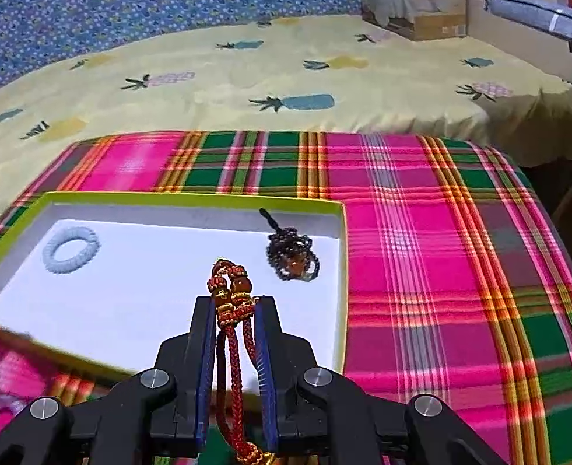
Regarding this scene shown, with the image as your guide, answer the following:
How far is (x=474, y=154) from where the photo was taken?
364 millimetres

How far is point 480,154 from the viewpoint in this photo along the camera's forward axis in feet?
1.20

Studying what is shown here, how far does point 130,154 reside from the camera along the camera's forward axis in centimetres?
39.4

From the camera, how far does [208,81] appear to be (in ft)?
2.66

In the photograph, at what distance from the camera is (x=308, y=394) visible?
77 mm

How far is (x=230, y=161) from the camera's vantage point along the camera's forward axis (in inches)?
14.60

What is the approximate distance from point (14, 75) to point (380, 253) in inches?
60.34

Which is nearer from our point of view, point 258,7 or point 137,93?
point 137,93

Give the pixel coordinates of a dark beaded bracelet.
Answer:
[290,257]

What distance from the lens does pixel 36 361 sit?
0.626 feet

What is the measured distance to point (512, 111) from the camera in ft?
2.20

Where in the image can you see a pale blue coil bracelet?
(70, 249)

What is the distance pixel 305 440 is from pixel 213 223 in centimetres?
23.4

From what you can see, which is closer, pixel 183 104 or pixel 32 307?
pixel 32 307

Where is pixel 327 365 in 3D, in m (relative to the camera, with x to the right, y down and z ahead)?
(0.026, 0.077, 0.199)

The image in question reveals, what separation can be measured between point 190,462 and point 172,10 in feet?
4.74

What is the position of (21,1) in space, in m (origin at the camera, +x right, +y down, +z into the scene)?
(-0.971, -0.892, 0.873)

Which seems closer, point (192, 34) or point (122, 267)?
point (122, 267)

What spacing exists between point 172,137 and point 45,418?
15.98 inches
